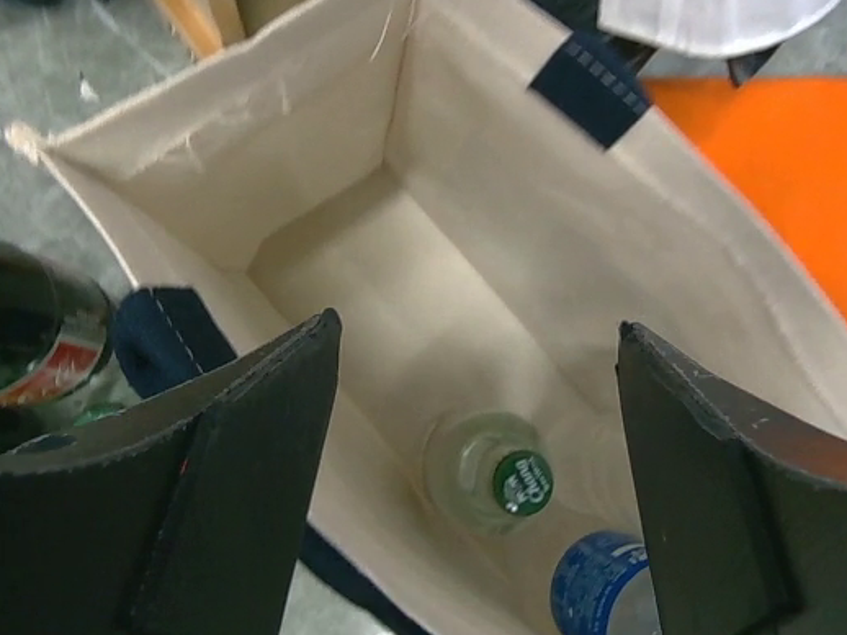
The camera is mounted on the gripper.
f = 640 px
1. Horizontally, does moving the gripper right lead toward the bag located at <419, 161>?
no
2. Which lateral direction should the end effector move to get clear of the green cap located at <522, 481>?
left
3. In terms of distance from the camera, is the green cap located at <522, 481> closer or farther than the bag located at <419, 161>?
closer
